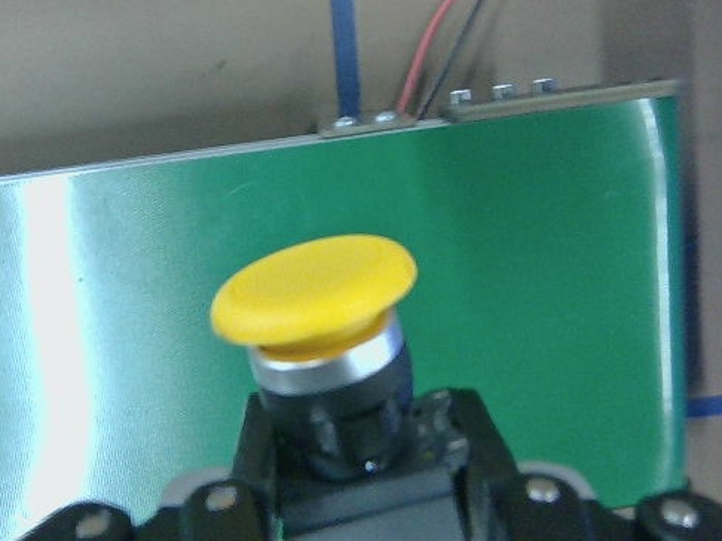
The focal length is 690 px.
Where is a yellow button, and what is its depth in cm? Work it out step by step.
Position in the image: (305, 299)
Edge pixels: (219, 335), (411, 258)
Apparent span = √((411 − 219)² + (335 − 258)²) = 207 px
Real span ≈ 4.4 cm
Distance from the camera = focal length × real span ÷ apparent span = 690 × 4.4 ÷ 207 = 14.7 cm
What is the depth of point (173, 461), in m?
0.261
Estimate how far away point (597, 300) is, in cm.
24.8
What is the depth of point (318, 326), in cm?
13.6
